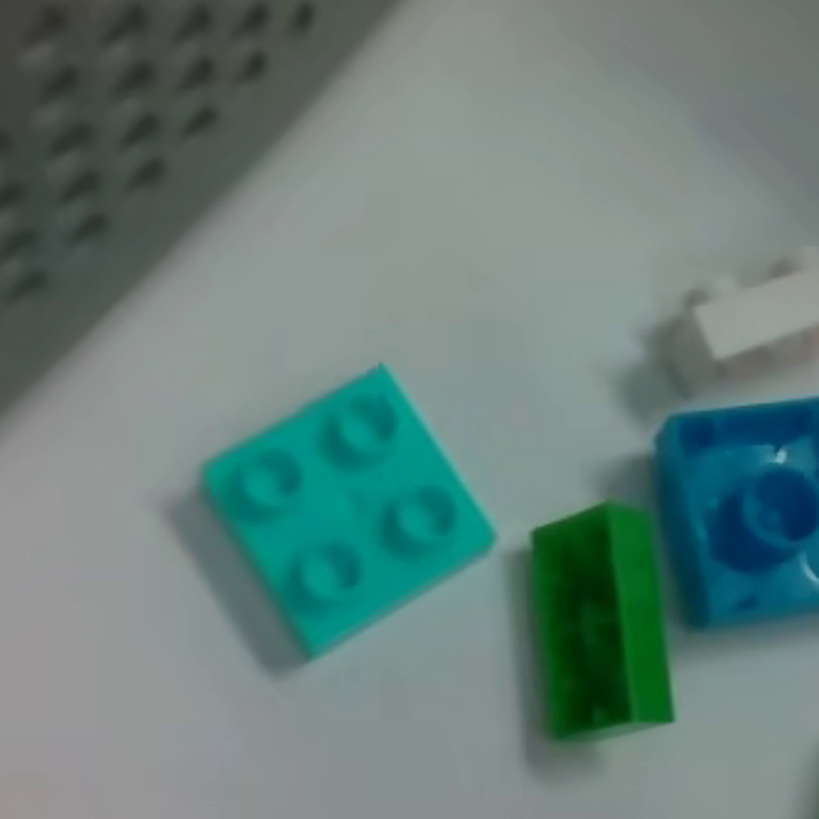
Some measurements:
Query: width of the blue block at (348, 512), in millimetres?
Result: ~31 millimetres
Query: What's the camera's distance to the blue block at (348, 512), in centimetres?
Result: ~21.2 centimetres
